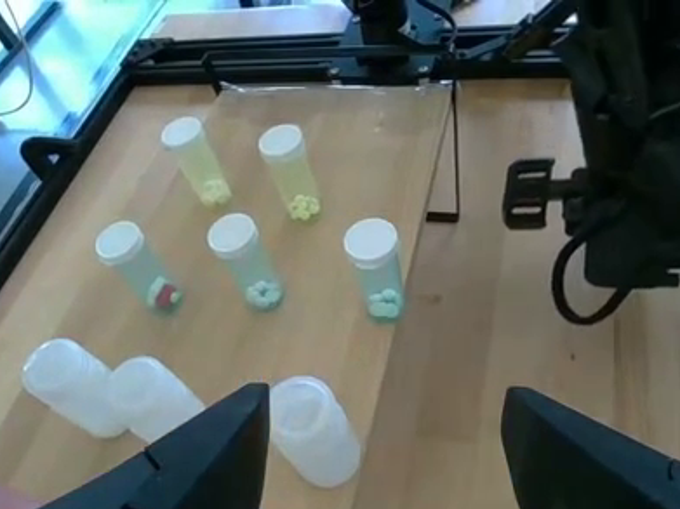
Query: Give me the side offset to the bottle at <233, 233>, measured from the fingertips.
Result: 66 mm to the left.
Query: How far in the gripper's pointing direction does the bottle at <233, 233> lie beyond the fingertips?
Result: 198 mm.
